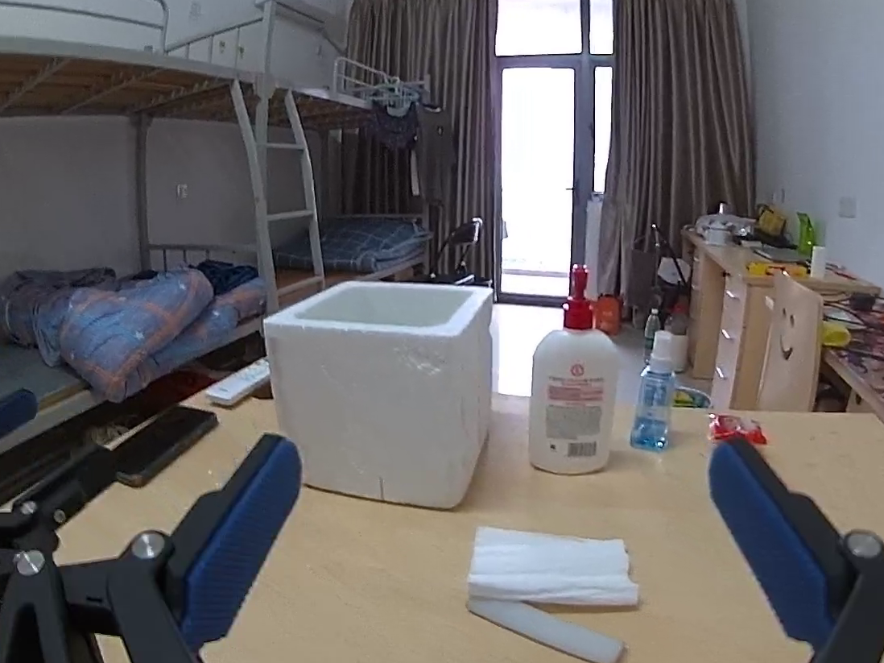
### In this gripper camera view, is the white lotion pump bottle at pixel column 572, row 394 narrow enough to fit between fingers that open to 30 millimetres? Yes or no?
No

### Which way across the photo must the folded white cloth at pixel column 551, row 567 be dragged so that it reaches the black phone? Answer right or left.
Left

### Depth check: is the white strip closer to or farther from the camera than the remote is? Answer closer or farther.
Closer

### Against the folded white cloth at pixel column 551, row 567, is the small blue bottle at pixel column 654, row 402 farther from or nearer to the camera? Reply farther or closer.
Farther

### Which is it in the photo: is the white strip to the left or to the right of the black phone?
Right

